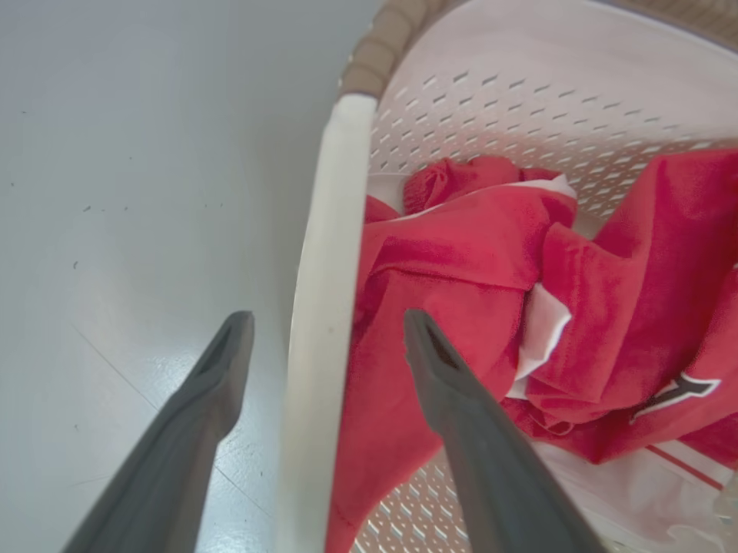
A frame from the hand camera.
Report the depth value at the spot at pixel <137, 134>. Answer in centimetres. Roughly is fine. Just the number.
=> 20
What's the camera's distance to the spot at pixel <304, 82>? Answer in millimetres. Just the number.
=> 224
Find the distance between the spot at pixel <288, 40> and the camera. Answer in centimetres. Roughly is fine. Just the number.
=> 23
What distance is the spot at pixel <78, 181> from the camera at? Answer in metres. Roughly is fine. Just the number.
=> 0.20
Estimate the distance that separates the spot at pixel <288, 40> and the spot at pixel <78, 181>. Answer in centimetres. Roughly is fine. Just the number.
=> 15
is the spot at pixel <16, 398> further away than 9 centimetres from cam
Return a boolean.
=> true
